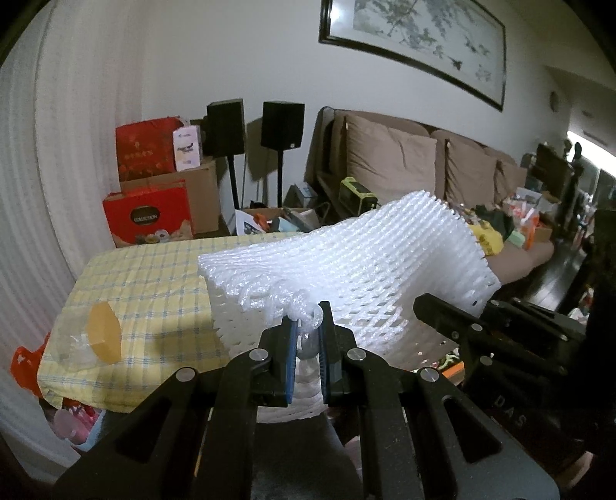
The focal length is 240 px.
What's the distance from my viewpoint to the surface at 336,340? Roughly 0.088 m
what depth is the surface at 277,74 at Roughly 0.937 m
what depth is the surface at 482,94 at Roughly 1.162 m
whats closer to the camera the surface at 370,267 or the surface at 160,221 The surface at 370,267
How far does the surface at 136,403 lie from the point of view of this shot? Roughly 0.197 m
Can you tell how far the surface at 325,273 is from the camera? Roughly 0.152 m
